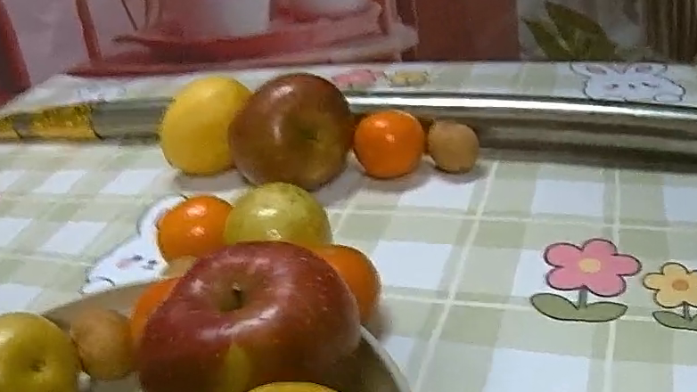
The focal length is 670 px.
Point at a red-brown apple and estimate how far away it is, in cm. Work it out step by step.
Location: (259, 311)
Edge pixels: (137, 362), (347, 287)
Span in the image = sqrt((347 - 137)^2 + (362 - 287)^2) = 223 px
True span ≈ 6.7 cm
Distance = focal length * true span / span in the image = 670 * 6.7 / 223 = 20.1 cm
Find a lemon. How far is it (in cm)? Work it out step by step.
Location: (195, 121)
Edge pixels: (187, 173), (214, 76)
Span in the image = sqrt((214 - 187)^2 + (173 - 76)^2) = 101 px
True span ≈ 5.9 cm
Distance = focal length * true span / span in the image = 670 * 5.9 / 101 = 39.1 cm
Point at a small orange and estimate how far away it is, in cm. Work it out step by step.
Location: (389, 142)
Edge pixels: (353, 145), (425, 145)
Span in the image = 425 - 353 = 72 px
True span ≈ 3.8 cm
Distance = focal length * true span / span in the image = 670 * 3.8 / 72 = 35.4 cm
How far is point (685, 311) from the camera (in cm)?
22.5
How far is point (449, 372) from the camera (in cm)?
23.2
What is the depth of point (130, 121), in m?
0.464
